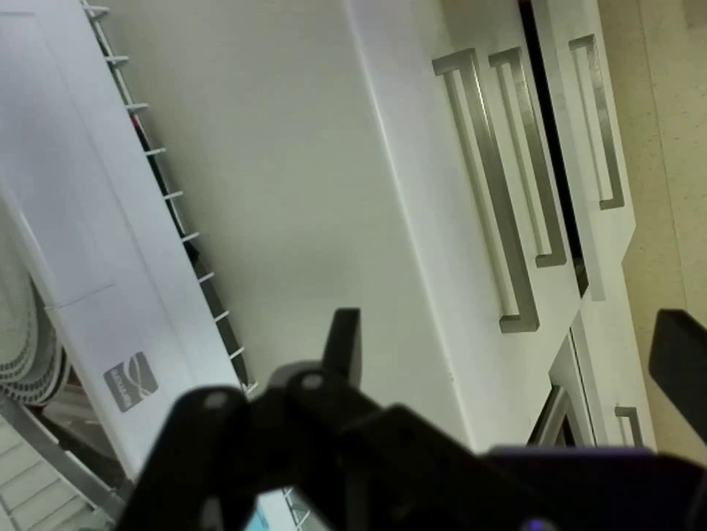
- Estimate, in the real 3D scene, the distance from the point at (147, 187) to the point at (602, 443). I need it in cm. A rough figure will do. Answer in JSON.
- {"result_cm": 75}
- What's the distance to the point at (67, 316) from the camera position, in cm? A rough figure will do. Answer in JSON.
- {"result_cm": 35}
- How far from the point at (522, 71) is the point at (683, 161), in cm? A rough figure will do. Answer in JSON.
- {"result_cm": 66}
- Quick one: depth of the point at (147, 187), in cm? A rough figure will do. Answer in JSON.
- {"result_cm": 42}
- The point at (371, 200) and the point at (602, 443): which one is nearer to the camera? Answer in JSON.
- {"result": "point at (371, 200)"}
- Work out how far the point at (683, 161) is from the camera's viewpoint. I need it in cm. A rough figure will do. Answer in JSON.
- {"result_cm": 102}
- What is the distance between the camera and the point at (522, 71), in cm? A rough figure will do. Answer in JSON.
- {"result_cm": 56}
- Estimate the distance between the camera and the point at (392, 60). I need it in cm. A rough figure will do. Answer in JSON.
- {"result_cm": 36}
